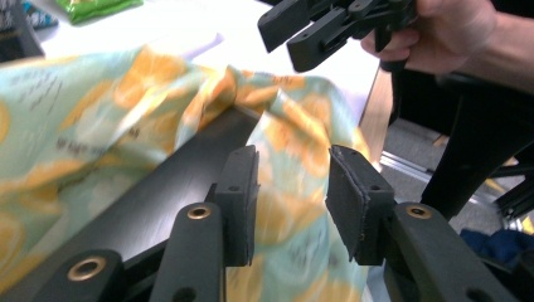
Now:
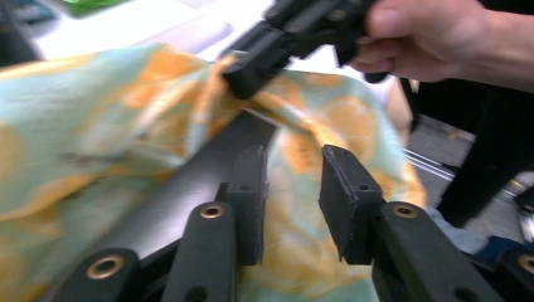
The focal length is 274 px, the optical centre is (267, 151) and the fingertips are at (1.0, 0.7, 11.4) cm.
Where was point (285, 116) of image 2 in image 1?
[276, 115]
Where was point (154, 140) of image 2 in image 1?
[142, 136]
